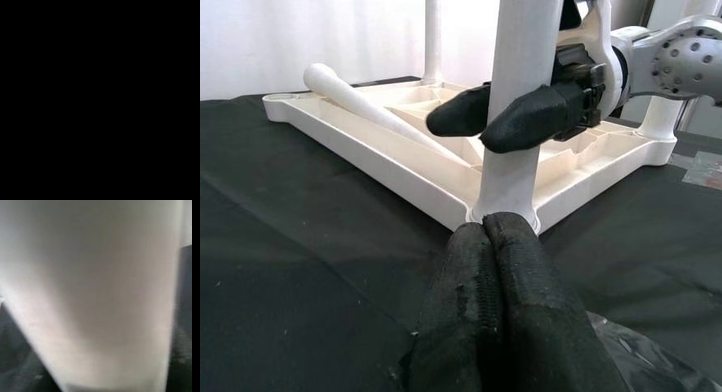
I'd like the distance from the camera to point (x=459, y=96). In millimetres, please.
230
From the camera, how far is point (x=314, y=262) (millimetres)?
265
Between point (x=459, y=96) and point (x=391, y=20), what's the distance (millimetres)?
680
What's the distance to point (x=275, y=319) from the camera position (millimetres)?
217
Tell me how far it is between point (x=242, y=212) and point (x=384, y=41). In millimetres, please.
617
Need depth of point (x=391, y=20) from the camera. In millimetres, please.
790
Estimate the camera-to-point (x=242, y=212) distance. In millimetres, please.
318
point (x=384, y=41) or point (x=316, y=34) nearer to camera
point (x=316, y=34)
